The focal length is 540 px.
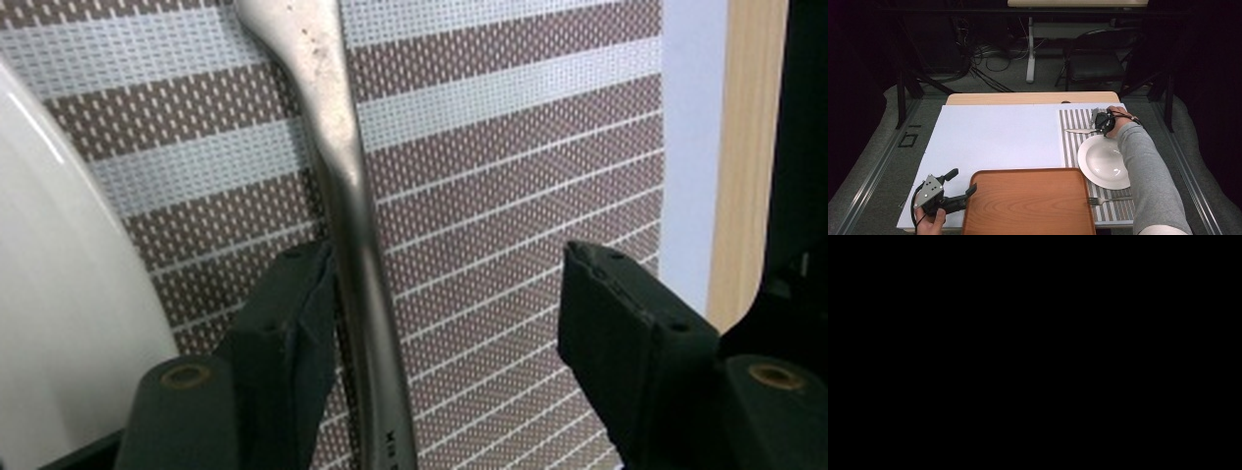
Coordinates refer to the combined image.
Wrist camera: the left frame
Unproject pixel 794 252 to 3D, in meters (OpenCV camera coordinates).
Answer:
(0.557, 0.025, 0.786)

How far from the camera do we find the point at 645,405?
0.246 ft

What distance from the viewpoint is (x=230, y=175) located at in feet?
0.351

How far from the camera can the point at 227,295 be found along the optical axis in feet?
0.366

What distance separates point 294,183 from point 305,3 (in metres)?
0.036

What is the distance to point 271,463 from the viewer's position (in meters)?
0.070

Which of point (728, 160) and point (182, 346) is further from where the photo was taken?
point (728, 160)

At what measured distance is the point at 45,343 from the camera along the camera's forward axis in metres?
0.068

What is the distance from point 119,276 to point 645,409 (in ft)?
0.243

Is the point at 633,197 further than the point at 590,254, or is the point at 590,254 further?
the point at 633,197

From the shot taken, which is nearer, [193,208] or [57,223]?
[57,223]

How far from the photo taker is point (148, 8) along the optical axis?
0.093m

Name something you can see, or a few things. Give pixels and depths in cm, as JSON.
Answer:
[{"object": "spoon handle", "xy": [360, 237], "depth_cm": 11.9}]

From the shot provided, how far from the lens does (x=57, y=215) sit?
64 mm

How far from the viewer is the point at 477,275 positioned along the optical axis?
150 mm

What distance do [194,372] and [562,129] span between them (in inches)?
4.91

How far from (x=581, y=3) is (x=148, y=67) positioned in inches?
4.45

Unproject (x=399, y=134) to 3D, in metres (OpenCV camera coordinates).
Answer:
(-0.004, -0.024, 0.126)
